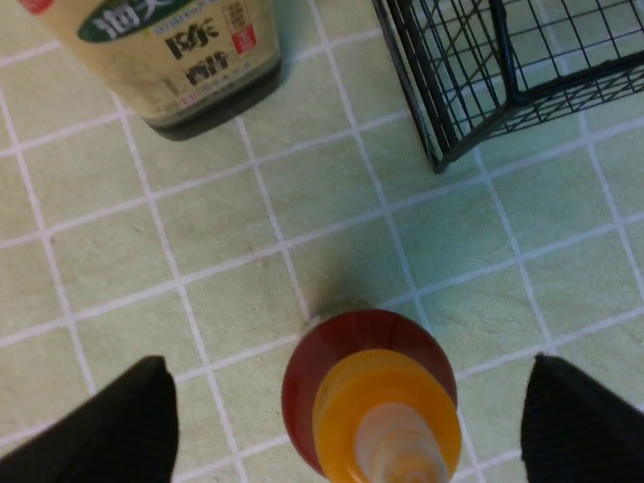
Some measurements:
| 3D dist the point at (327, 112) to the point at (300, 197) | 4.0 centimetres |
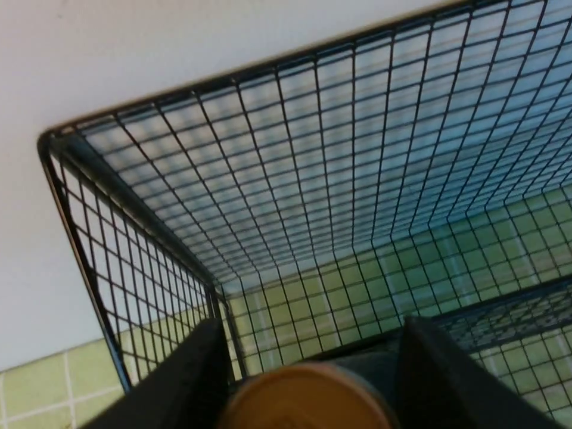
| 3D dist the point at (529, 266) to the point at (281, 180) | 21.6 centimetres |
